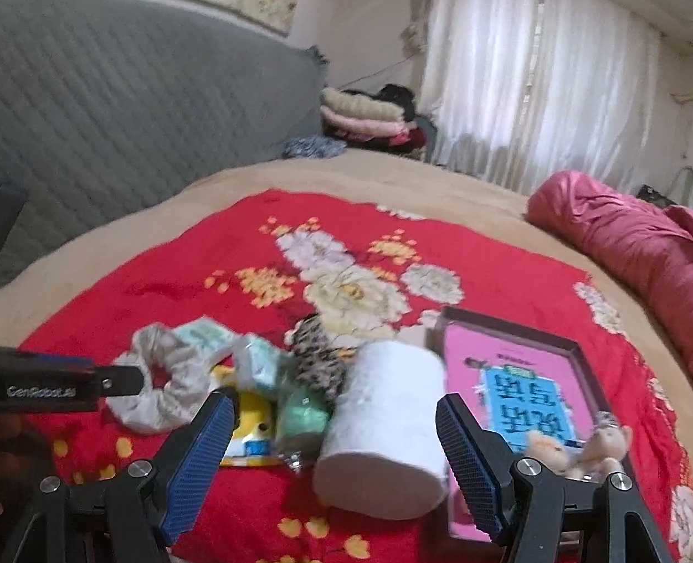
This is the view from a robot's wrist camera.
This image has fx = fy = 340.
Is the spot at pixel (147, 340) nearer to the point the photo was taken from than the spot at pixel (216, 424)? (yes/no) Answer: No.
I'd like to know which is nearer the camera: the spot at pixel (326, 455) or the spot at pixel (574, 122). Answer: The spot at pixel (326, 455).
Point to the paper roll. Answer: (388, 427)
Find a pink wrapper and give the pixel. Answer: Not found.
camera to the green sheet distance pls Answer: Can't see any green sheet.
